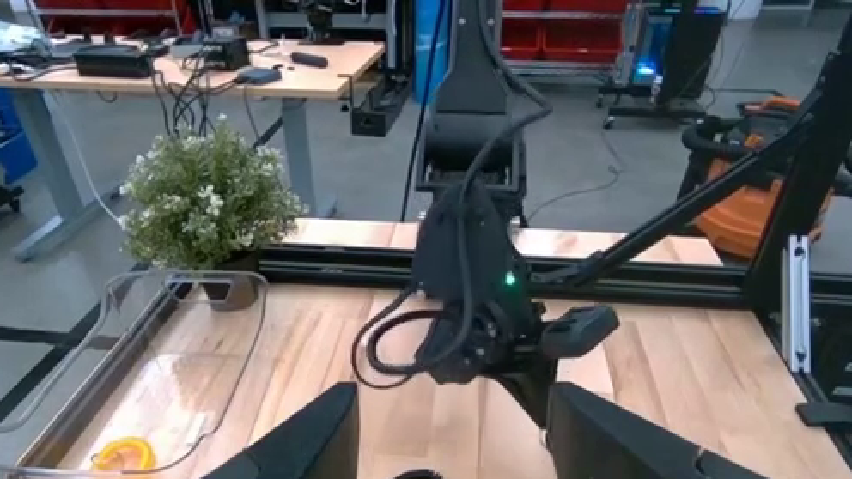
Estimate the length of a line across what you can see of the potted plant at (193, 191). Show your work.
Real span: about 18.2 cm
Opposite edges: (124, 189), (295, 196)
Span in pixels = sqrt((295 - 124)^2 + (196 - 189)^2) = 171 px
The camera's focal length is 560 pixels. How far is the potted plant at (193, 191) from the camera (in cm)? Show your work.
Depth = focal length * real span / span in pixels = 560 * 18.2 / 171 = 59.6 cm
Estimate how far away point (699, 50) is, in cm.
341.7
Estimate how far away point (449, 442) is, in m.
0.529
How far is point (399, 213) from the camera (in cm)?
270.7
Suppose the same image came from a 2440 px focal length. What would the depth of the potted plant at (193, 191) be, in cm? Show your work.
Depth = focal length * real span / span in pixels = 2440 * 18.2 / 171 = 259.7 cm
